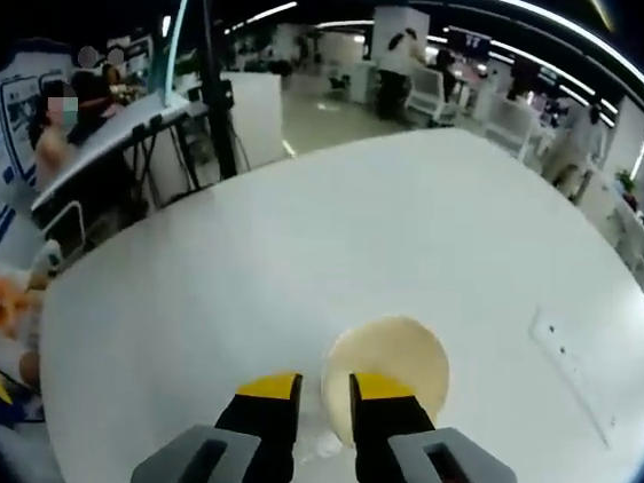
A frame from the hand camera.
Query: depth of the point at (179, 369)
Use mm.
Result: 166 mm
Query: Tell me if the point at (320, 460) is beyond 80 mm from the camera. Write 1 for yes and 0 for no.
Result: 1
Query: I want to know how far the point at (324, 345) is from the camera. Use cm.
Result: 19.3 cm
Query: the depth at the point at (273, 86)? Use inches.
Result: 55.4 in
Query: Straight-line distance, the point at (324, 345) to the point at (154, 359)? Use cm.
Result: 16.5 cm
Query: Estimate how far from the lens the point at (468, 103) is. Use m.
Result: 2.520 m
